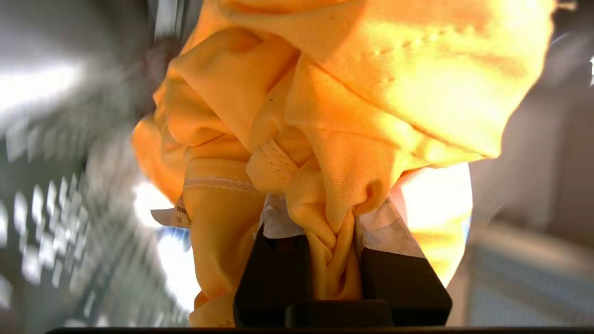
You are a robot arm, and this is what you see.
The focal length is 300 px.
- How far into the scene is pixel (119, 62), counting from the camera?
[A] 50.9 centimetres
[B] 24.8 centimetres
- [A]
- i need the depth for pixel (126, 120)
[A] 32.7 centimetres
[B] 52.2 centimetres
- [B]
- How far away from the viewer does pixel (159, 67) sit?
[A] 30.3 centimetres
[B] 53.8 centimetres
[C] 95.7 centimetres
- [B]
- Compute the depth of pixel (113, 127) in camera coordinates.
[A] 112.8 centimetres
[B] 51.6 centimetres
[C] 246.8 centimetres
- [B]
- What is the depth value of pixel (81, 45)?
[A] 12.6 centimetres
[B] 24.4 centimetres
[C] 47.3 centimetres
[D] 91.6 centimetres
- [C]
